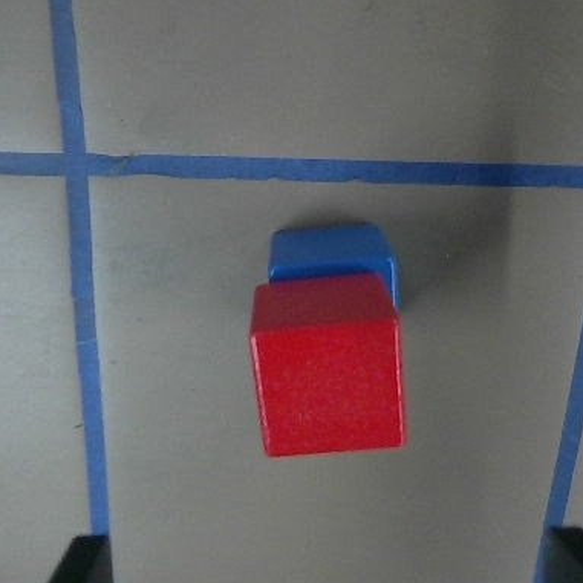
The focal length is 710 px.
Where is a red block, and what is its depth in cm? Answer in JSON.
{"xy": [323, 332], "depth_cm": 23.1}
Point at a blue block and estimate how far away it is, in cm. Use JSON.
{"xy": [357, 248], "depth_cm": 28.4}
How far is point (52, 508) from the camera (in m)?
0.368
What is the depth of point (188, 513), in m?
0.368
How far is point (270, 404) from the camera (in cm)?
23.8
